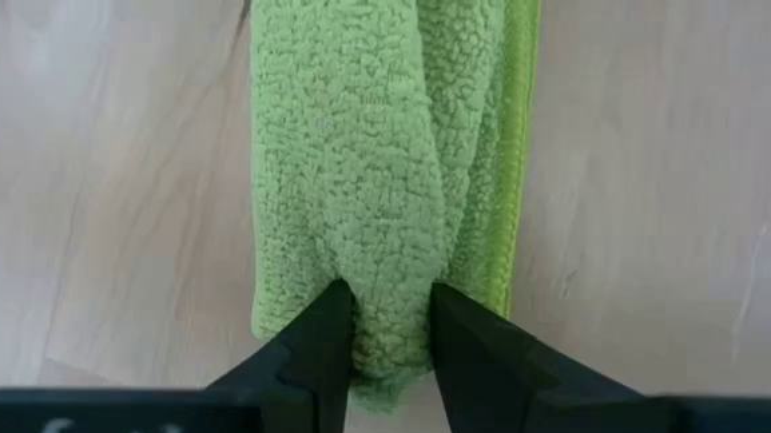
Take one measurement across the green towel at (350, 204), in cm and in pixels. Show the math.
True size ≈ 6.3 cm
Opposite edges: (254, 204), (519, 204)
Size in pixels = 519 − 254 = 265 px
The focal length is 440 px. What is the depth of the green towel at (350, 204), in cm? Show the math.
Distance from the camera = focal length × true size ÷ size in pixels = 440 × 6.3 ÷ 265 = 10.5 cm
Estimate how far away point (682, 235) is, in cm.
9.4
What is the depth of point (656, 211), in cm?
9.5
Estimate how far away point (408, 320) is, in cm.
10.1
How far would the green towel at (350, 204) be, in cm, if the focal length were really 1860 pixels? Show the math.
Distance from the camera = focal length × true size ÷ size in pixels = 1860 × 6.3 ÷ 265 = 44.2 cm
